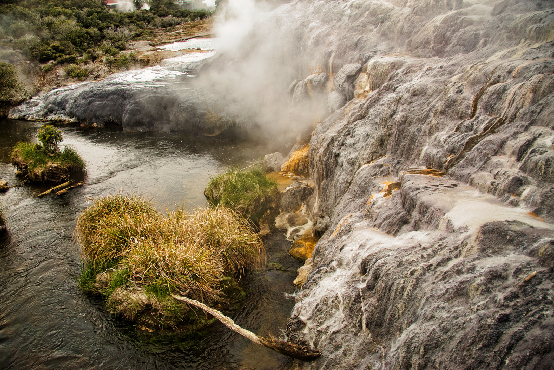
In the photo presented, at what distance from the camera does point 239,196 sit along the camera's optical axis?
8.70 m

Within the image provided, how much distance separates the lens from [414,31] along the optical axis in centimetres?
892

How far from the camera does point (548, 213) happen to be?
304 centimetres

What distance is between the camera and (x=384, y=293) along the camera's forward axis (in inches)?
135

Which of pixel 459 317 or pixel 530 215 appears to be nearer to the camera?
pixel 459 317

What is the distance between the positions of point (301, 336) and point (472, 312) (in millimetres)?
2339

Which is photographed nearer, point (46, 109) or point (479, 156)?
point (479, 156)

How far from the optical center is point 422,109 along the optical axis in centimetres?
570

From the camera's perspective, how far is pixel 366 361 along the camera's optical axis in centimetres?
326

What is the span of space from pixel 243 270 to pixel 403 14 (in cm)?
929

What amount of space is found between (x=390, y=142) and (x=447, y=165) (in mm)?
1746

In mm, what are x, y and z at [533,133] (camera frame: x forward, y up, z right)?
(3695, 626, 3125)

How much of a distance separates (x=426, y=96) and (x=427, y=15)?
4.65 metres

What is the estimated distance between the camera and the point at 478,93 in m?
4.91

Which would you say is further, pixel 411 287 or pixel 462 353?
pixel 411 287

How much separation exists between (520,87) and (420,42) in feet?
15.7

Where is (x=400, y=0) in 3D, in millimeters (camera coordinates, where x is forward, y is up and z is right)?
(10633, 6456, 4338)

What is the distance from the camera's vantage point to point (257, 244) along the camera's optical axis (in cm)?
658

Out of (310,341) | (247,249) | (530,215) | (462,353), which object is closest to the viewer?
(462,353)

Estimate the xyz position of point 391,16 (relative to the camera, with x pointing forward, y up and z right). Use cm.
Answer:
(1028, 568, 387)

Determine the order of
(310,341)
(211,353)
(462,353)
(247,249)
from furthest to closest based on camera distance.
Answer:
(247,249), (211,353), (310,341), (462,353)

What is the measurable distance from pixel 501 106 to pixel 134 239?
6.79 metres

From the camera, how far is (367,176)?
5977 millimetres
